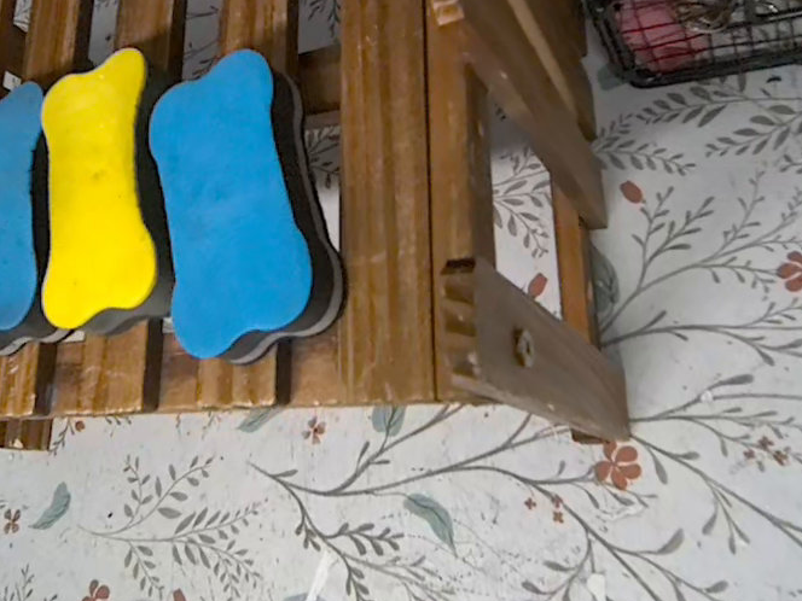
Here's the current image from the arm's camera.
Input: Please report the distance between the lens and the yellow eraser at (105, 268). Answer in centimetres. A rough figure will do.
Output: 21
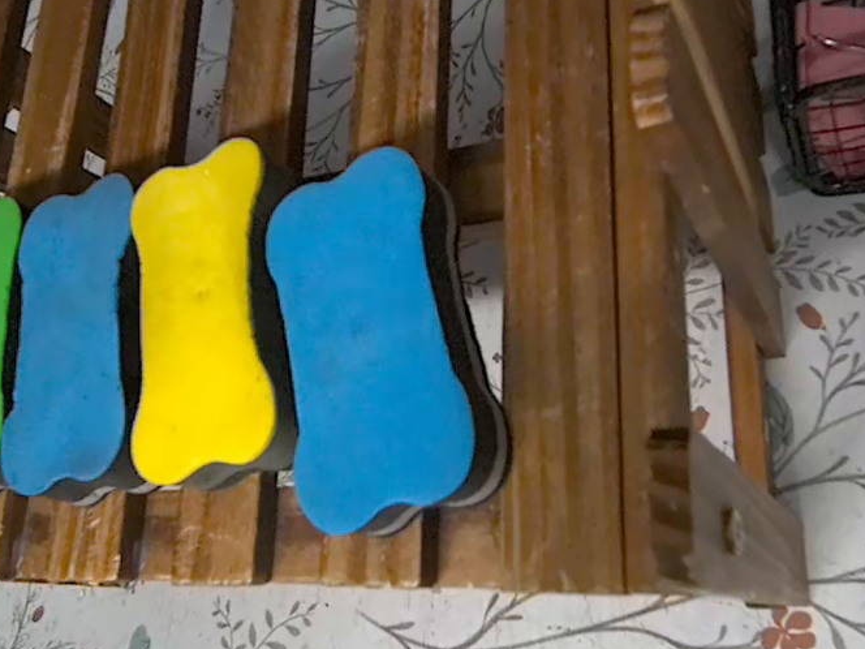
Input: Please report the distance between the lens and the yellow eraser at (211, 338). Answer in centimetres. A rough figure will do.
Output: 19
